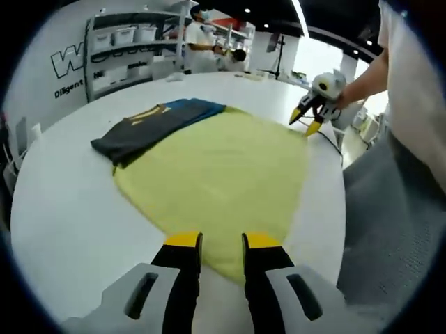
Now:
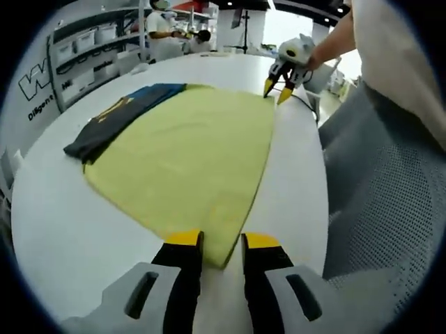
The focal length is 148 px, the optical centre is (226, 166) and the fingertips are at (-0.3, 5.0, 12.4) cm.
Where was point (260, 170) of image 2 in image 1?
[291, 208]
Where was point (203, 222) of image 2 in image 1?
[230, 244]
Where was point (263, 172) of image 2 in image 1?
[294, 209]
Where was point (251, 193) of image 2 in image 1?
[283, 227]
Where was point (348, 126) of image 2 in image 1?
[368, 172]
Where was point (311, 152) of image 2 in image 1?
[334, 194]
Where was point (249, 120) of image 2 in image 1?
[282, 154]
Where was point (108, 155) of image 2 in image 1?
[143, 163]
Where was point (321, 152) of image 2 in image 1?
[342, 194]
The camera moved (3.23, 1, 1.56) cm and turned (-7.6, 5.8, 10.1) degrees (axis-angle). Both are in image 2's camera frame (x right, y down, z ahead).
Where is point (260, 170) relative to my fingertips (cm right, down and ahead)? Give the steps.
Match in image 1: (291, 208)
Lens distortion: too large to triangulate
Depth by eye: about 17.8 cm
Right of the camera = (x - centre x) * depth / focal length = (260 - 226) * 17.8 / 148 = 4.1 cm
Down from the camera = (y - centre y) * depth / focal length = (170 - 166) * 17.8 / 148 = 0.5 cm
Offset = (right, down, depth) - fingertips = (4.1, 0.5, 17.8) - (-0.3, 5.0, 12.4) = (4.4, -4.5, 5.4) cm
Is that point where the fingertips would close? no
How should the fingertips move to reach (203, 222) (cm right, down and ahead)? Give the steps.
Match in image 1: (230, 244)
Lens distortion: too large to triangulate
Depth by eye: about 13.2 cm
Right of the camera: about -2.2 cm
Down from the camera: about 5.2 cm
Offset = (right, down, depth) - fingertips = (-2.2, 5.2, 13.2) - (-0.3, 5.0, 12.4) = (-1.9, 0.2, 0.8) cm
Is that point where the fingertips would close? maybe
